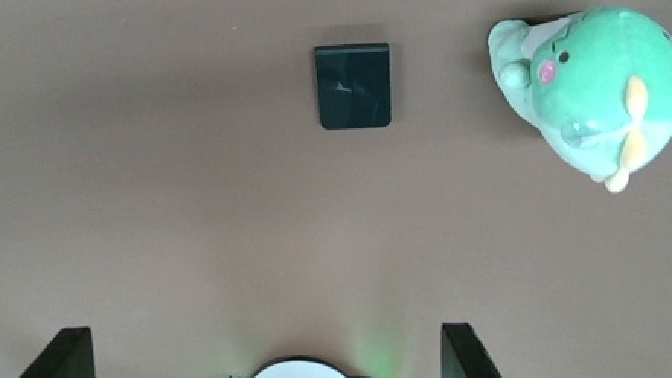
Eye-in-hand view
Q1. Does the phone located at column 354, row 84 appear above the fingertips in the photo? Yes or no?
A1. yes

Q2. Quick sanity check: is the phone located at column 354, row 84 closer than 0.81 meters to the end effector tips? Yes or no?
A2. yes

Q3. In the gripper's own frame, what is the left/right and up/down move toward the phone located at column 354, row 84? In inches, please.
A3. right by 2.4 and up by 1.9

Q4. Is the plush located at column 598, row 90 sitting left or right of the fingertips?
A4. right

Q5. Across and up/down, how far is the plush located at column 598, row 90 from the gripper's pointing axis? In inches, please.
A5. right by 8.2 and up by 2.1

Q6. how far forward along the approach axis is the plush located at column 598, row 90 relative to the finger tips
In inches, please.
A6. 9.4

